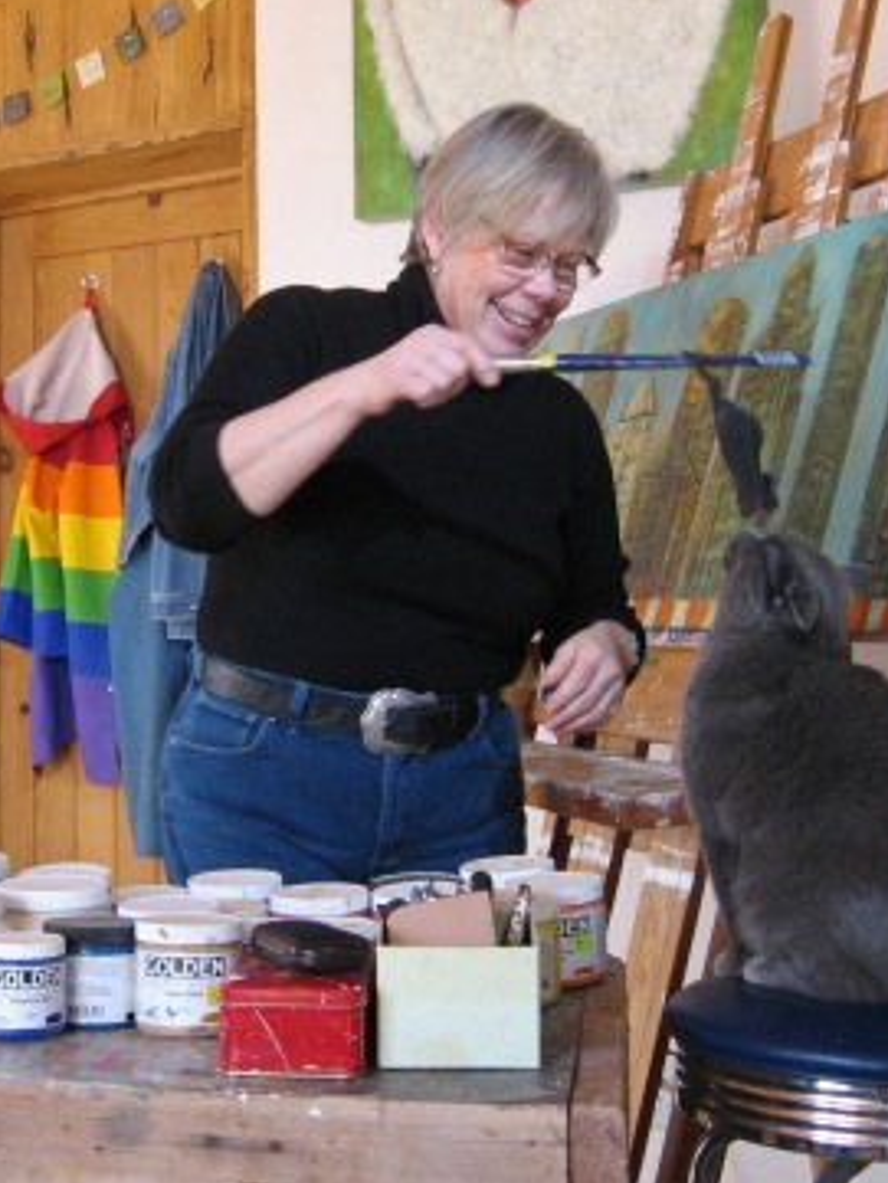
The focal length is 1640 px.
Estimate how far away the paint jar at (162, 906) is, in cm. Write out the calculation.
Edges: (116, 910), (215, 901)
Real size: about 6.5 cm
Size in the image = sqrt((215 - 116)^2 + (910 - 901)^2) = 99 px
Distance = focal length * real size / size in the image = 1640 * 6.5 / 99 = 107.7 cm
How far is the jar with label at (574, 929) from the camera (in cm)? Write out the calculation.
Edges: (561, 870), (595, 983)
Real size: about 8.2 cm
Size in the image = sqrt((595 - 561)^2 + (983 - 870)^2) = 118 px
Distance = focal length * real size / size in the image = 1640 * 8.2 / 118 = 114.0 cm
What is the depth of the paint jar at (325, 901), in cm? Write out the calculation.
Edges: (269, 901), (369, 901)
Real size: about 6.6 cm
Size in the image = 369 - 269 = 100 px
Distance = focal length * real size / size in the image = 1640 * 6.6 / 100 = 108.2 cm
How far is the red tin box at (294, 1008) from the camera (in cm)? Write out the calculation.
Edges: (219, 1016), (371, 1016)
Real size: about 8.4 cm
Size in the image = 371 - 219 = 152 px
Distance = focal length * real size / size in the image = 1640 * 8.4 / 152 = 90.6 cm
